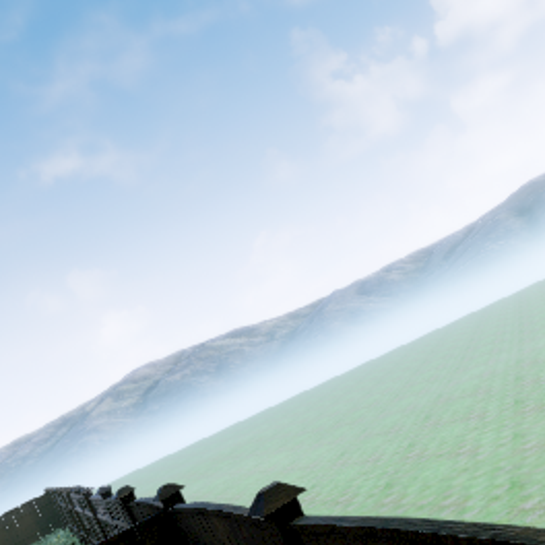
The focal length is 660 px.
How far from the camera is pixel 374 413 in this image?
2240cm

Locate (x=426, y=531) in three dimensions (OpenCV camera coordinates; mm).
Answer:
(636, 1075, 2601)

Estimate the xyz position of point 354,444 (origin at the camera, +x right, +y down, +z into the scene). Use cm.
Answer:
(229, 482, 1787)

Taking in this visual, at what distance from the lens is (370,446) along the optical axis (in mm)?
16433

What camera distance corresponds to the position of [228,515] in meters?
5.28

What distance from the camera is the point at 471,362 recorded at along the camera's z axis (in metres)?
23.3

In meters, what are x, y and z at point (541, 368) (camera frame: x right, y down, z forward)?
(6.63, 2.39, 15.34)

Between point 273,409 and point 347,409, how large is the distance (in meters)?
22.7

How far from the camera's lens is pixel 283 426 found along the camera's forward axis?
33.5 meters

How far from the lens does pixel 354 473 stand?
1410 centimetres

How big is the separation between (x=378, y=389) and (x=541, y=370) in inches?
580

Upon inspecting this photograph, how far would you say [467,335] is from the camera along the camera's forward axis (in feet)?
110

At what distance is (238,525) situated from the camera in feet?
17.0

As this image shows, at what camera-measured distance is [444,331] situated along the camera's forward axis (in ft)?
142

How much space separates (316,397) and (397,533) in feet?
129
